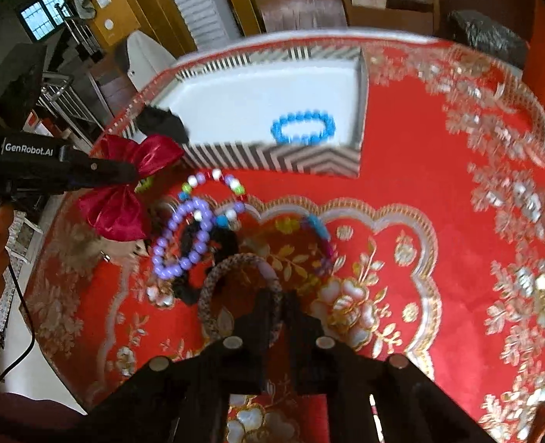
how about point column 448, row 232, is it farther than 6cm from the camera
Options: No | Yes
Yes

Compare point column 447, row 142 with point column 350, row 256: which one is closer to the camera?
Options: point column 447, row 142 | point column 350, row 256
point column 350, row 256

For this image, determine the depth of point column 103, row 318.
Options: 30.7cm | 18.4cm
18.4cm

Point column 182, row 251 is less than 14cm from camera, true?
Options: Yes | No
No

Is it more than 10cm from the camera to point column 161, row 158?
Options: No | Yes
Yes

